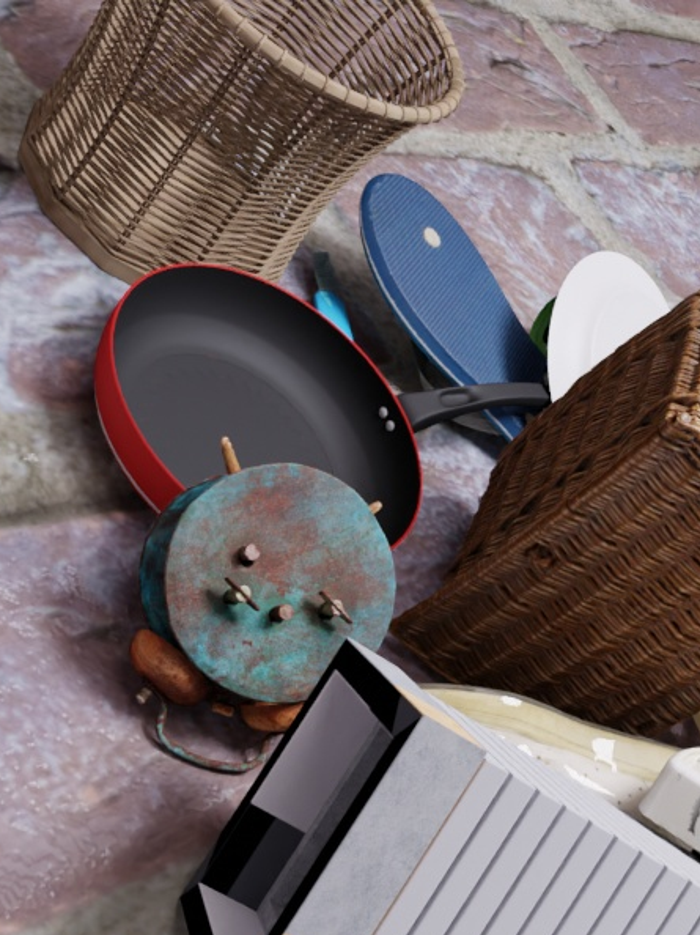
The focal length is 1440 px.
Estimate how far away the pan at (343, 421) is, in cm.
89.6
